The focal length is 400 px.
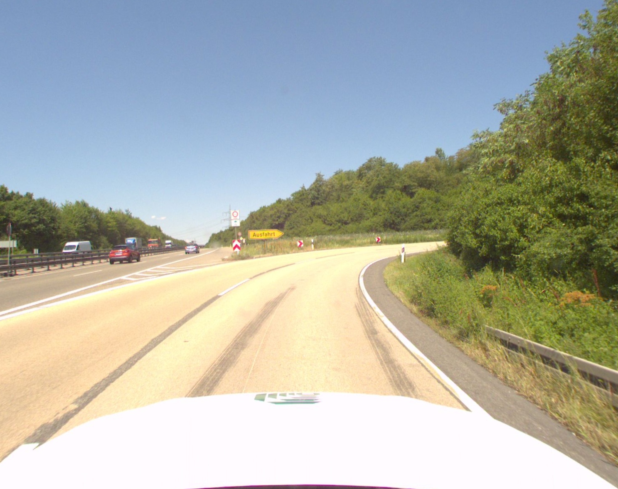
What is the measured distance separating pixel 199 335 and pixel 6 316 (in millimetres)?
4751

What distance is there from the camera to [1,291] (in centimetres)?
1330

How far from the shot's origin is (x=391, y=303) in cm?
934

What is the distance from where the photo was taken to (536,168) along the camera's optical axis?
38.8 ft

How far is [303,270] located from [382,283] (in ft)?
16.3

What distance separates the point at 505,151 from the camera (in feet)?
46.1

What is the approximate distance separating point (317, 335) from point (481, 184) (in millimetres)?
12575

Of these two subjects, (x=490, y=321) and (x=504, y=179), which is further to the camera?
(x=504, y=179)

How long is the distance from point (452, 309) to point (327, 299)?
3.80 m

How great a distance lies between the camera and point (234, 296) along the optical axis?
10.1 meters

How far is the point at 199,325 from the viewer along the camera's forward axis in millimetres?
6828

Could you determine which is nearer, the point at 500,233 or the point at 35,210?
the point at 500,233

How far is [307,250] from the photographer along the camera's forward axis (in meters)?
33.6

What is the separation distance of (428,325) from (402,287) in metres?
4.68

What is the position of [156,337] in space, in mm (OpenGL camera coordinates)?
(-2359, -1413, -6059)

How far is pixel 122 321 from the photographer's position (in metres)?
7.19

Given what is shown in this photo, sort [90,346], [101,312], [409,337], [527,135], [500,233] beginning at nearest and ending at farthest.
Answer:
1. [90,346]
2. [409,337]
3. [101,312]
4. [500,233]
5. [527,135]

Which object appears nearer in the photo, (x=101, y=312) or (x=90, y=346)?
(x=90, y=346)

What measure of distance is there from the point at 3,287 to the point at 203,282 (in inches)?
319

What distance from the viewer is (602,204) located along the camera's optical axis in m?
8.48

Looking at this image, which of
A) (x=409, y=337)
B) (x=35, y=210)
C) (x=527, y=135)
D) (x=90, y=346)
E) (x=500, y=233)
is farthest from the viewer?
(x=35, y=210)

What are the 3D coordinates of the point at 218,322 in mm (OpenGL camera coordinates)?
(-1638, -1375, -7078)

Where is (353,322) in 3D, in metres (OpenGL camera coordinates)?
(0.76, -1.36, -7.26)
